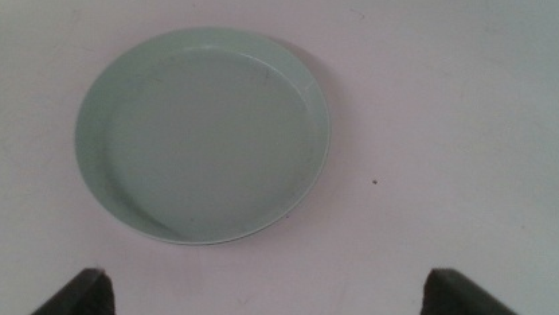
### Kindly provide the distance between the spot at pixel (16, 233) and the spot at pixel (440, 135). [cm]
31.0cm

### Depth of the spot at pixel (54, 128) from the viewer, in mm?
458mm

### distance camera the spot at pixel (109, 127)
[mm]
446mm

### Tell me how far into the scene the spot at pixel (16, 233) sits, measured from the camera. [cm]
41.5cm

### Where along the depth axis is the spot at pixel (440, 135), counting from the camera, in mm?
452mm

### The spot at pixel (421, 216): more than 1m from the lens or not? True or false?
false

